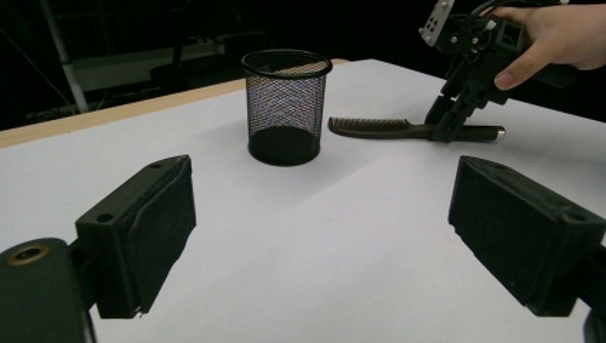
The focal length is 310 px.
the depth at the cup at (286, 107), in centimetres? About 29.3 centimetres
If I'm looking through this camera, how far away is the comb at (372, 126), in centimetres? About 39.1 centimetres
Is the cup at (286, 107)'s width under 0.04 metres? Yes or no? No
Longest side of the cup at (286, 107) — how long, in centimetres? About 12.7 centimetres
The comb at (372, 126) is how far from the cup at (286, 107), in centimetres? About 14.2 centimetres
